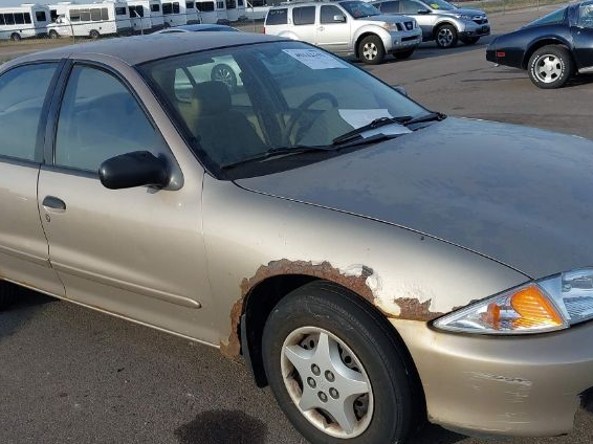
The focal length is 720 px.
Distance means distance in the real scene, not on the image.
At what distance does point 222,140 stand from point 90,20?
172 ft

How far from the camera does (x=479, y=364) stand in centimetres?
231

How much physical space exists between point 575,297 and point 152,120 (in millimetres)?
1966

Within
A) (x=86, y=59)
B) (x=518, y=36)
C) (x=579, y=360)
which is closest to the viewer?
(x=579, y=360)

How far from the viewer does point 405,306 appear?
2409 millimetres

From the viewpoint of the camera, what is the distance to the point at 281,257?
2744mm

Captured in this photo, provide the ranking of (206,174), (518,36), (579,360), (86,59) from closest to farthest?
1. (579,360)
2. (206,174)
3. (86,59)
4. (518,36)

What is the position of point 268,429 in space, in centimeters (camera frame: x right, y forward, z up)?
(-12, 310, -90)

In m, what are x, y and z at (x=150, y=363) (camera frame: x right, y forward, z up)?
(-0.77, 3.81, -0.75)

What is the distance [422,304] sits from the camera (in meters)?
2.39

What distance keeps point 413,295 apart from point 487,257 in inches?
11.0

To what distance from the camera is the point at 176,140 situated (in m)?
3.20

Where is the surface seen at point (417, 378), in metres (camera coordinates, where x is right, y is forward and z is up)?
(0.43, 2.51, -0.55)

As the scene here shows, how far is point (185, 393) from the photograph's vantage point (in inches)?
137

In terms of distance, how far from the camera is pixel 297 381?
2.92 m

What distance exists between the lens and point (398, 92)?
4.20 meters

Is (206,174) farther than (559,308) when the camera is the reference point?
Yes

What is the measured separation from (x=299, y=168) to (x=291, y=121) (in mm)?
451

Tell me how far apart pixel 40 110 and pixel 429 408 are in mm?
2641

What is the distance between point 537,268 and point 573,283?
14cm

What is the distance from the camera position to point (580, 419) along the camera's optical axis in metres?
2.94

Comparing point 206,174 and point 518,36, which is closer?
point 206,174

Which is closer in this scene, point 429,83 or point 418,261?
point 418,261
